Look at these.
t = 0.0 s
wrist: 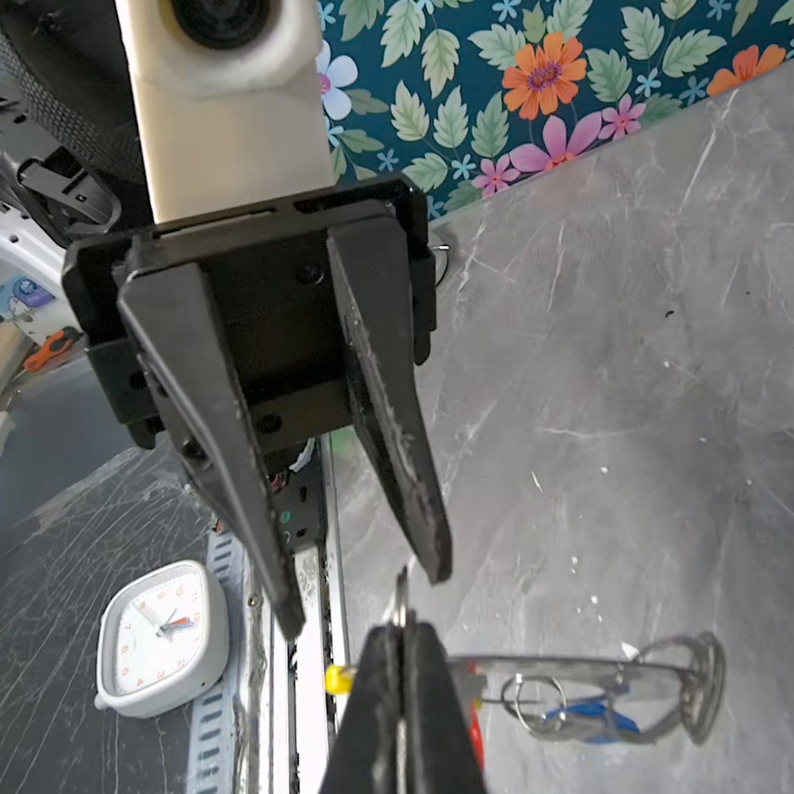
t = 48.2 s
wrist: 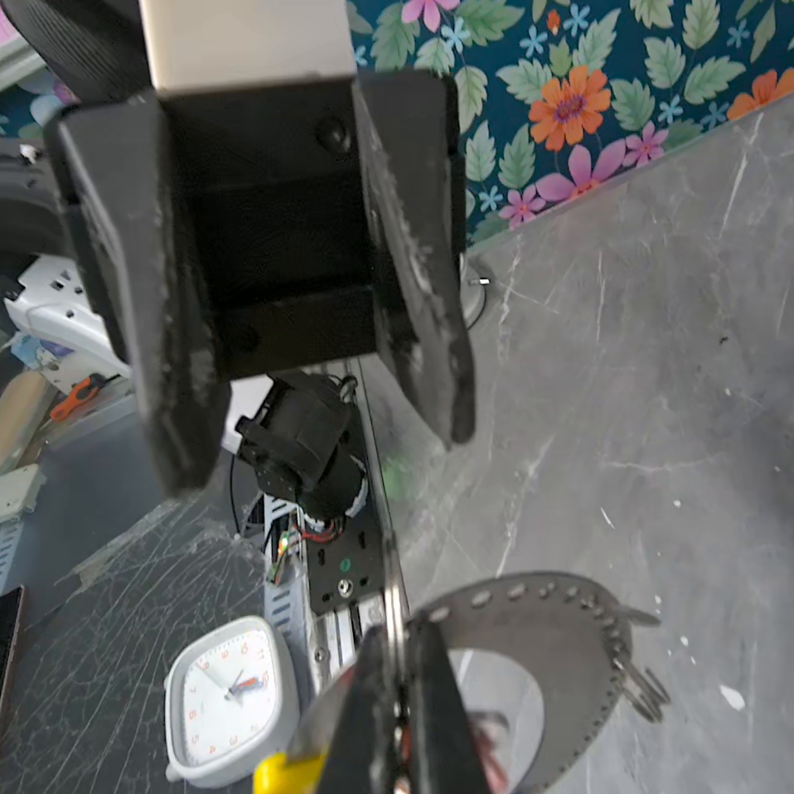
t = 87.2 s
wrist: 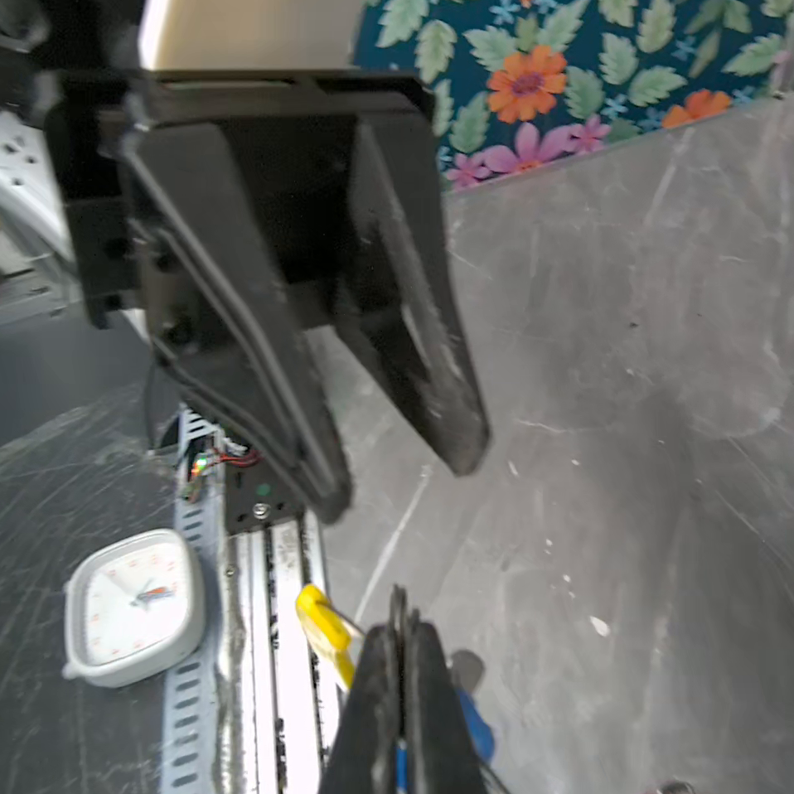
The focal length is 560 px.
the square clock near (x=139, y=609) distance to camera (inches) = 16.4
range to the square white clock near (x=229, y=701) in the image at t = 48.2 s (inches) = 16.2
